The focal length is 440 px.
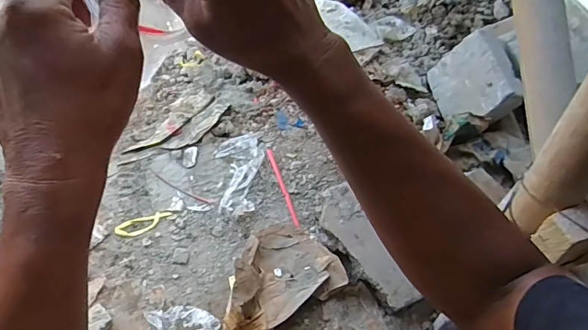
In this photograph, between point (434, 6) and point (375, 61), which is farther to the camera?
point (434, 6)

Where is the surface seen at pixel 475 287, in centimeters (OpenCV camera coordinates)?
(13.0, 8.8, 31.8)

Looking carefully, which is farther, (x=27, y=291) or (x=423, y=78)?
(x=423, y=78)

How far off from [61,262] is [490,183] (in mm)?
976

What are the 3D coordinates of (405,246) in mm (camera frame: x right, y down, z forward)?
(84, 62, 334)

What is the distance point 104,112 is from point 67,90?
0.86 inches

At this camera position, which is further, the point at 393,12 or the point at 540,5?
the point at 393,12

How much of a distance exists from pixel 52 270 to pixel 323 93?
196mm

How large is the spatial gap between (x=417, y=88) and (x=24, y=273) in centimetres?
120.5

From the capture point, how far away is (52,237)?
0.752 ft

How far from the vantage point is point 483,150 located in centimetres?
113.6

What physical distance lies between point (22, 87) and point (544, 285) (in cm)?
33.6

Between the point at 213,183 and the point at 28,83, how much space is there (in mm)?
785

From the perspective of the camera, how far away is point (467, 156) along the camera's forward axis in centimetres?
111.4

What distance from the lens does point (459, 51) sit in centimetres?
123.4

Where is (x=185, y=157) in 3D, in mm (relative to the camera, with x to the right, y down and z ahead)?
(-259, -18, 1050)

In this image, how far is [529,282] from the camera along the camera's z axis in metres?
0.308

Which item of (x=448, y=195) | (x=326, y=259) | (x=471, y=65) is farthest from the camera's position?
(x=471, y=65)

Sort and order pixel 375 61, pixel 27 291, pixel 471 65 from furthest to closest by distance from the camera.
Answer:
pixel 375 61 > pixel 471 65 > pixel 27 291

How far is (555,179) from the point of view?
0.480m

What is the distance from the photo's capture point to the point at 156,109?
1176mm

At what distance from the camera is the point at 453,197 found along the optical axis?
0.319 metres

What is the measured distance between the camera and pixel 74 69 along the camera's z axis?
231mm
